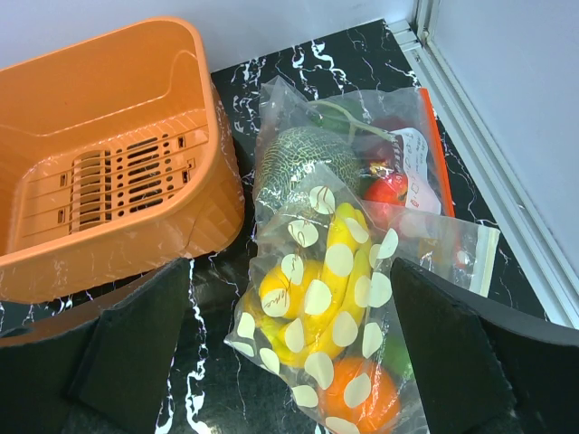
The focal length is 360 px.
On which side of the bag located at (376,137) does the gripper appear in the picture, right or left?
Left
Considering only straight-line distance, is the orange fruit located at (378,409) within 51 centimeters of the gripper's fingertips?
Yes
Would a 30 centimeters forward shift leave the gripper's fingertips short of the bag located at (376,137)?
No
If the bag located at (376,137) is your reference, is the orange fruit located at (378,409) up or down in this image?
Down
